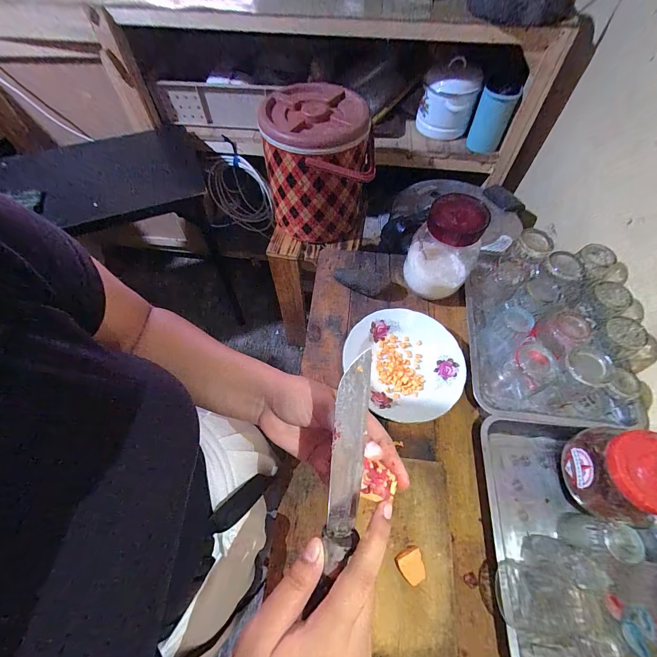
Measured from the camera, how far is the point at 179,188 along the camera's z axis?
120.9 centimetres

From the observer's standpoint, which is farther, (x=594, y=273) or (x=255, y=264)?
(x=255, y=264)

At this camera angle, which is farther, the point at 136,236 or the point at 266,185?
the point at 136,236

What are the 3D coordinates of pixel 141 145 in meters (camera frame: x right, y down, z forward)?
(-0.646, -0.631, 1.099)

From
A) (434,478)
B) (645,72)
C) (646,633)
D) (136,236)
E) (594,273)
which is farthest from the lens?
(136,236)

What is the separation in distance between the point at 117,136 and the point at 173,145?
18.7 cm

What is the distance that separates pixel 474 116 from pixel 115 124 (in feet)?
3.88

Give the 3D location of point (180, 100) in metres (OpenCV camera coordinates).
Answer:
(-0.462, -0.713, 0.995)

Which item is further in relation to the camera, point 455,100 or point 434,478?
point 455,100

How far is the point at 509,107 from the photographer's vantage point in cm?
99.3

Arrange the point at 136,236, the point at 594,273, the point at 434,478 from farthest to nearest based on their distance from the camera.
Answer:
1. the point at 136,236
2. the point at 594,273
3. the point at 434,478

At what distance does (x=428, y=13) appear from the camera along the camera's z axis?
95.5 centimetres

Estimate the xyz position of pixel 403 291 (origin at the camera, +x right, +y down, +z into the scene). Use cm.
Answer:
(16.9, -8.3, 71.4)

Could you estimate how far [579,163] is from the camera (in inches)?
35.69

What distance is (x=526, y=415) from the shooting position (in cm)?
55.1

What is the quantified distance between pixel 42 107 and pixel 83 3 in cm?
38.1

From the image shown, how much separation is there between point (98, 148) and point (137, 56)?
0.33m

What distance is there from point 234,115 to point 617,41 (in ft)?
3.33

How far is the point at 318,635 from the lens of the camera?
0.18 m

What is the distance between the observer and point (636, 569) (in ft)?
1.28

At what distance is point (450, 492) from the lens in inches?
20.42

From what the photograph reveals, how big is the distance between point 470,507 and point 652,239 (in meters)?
0.60

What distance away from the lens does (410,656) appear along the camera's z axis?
0.41 metres
